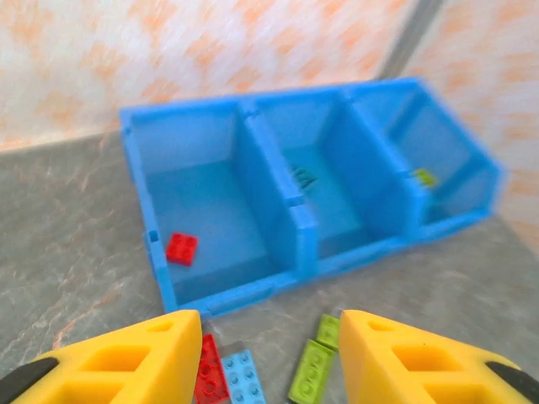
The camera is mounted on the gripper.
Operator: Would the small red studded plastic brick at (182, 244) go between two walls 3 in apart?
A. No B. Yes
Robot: B.
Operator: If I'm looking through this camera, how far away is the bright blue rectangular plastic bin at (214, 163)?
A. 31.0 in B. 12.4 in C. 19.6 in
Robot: C.
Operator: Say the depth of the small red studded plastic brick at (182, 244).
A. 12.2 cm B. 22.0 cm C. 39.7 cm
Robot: C.
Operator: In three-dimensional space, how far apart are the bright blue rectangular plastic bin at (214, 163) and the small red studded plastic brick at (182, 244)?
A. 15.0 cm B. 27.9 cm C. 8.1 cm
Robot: A.
